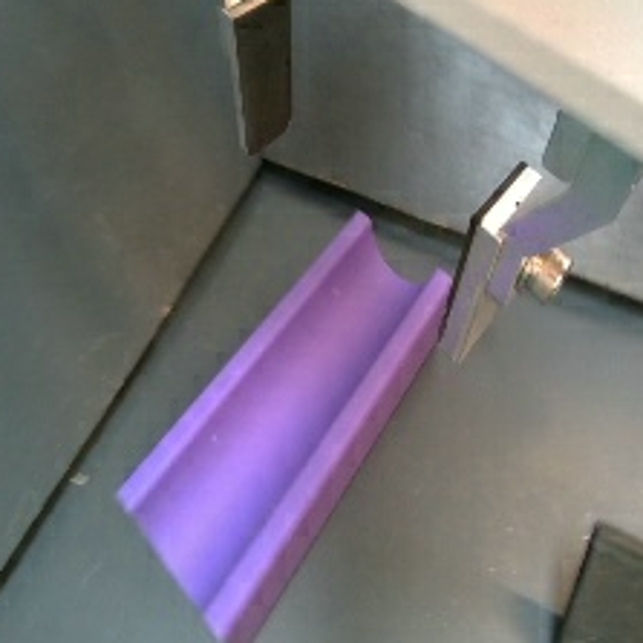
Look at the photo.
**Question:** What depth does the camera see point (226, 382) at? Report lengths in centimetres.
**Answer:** About 18.8 cm.

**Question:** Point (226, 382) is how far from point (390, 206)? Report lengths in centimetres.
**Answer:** About 14.0 cm.

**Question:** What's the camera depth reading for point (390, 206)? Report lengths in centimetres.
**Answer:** About 27.6 cm.

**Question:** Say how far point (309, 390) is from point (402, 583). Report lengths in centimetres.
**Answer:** About 7.1 cm.

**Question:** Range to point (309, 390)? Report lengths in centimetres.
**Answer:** About 20.4 cm.

